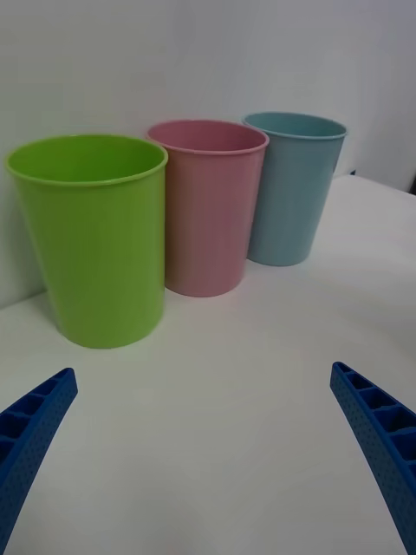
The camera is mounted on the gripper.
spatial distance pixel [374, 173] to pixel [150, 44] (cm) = 94
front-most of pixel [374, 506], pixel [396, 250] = pixel [374, 506]
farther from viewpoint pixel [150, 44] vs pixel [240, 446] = pixel [150, 44]
